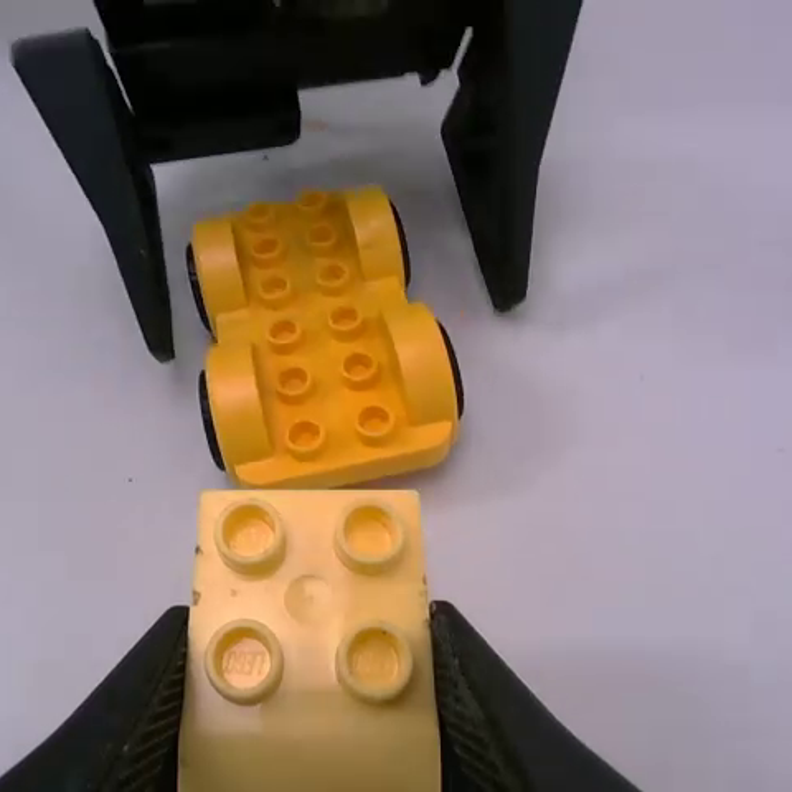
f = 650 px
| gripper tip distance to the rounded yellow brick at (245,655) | 1.4 cm. |
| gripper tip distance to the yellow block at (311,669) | 1.2 cm. |
